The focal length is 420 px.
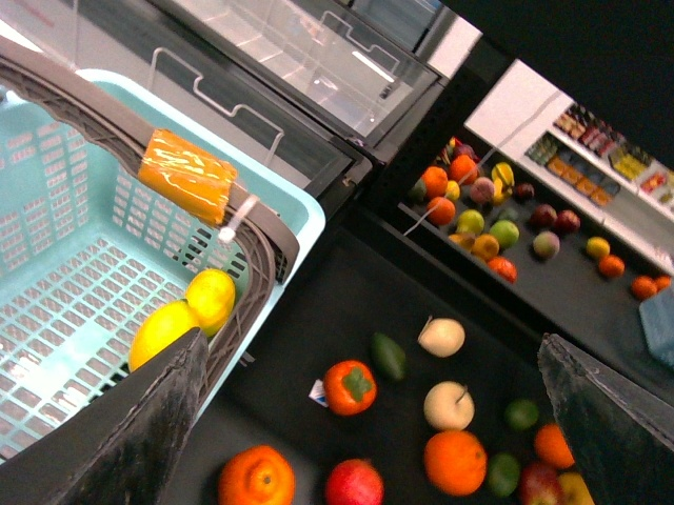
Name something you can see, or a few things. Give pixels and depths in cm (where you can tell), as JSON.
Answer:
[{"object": "orange packet", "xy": [187, 175], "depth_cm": 20.9}, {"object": "black shelf tier", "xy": [316, 305]}, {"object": "teal basket", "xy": [63, 253], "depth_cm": 47.0}]

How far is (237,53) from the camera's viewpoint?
953mm

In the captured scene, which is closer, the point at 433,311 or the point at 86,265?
the point at 86,265

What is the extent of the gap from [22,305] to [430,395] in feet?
2.041

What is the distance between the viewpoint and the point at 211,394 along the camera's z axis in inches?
9.63

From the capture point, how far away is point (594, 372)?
0.084 metres

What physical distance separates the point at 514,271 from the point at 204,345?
43.91 inches

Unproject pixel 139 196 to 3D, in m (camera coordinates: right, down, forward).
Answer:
(-0.224, -0.069, 0.476)

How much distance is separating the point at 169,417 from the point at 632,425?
0.280ft

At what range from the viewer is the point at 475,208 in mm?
1319

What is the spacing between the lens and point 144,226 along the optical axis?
1.635 feet

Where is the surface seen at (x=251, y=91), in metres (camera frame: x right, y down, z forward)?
(-0.180, -0.351, 0.884)

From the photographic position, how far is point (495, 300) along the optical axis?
1.023 meters

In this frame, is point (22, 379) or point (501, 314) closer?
point (22, 379)

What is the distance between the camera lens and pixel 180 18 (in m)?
0.935

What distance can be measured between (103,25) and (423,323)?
94.1 centimetres

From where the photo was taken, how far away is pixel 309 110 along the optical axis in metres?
0.933

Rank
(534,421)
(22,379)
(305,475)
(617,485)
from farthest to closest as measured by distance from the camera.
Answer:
(534,421), (305,475), (22,379), (617,485)
